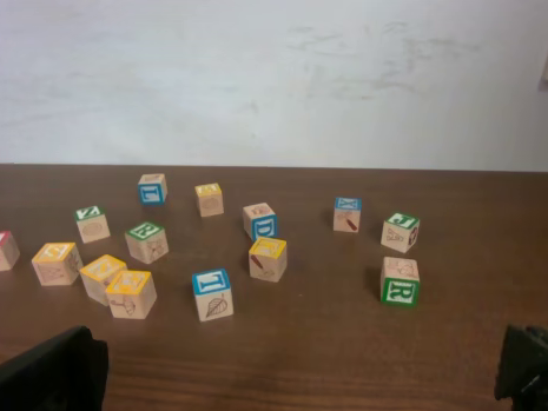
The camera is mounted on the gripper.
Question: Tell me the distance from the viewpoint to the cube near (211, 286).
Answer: approx. 32.7 centimetres

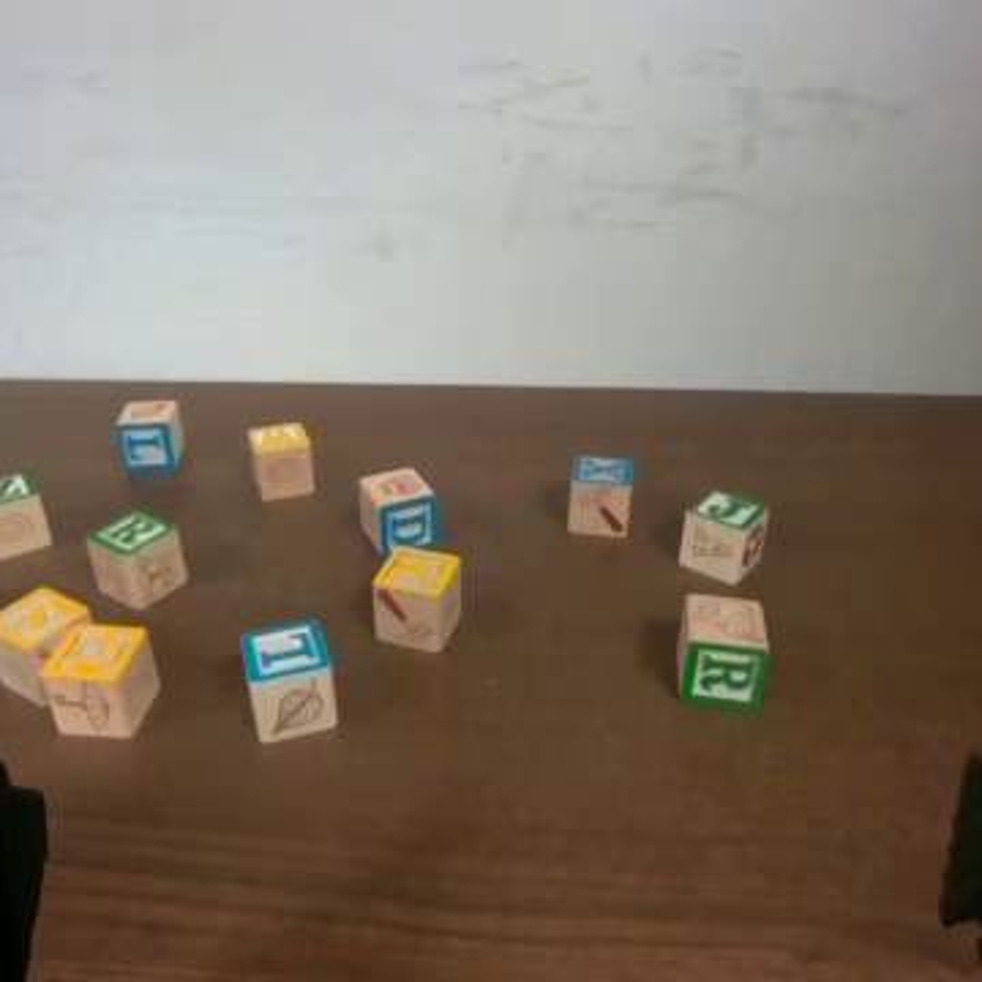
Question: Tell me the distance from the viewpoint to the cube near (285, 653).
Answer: approx. 33.1 centimetres

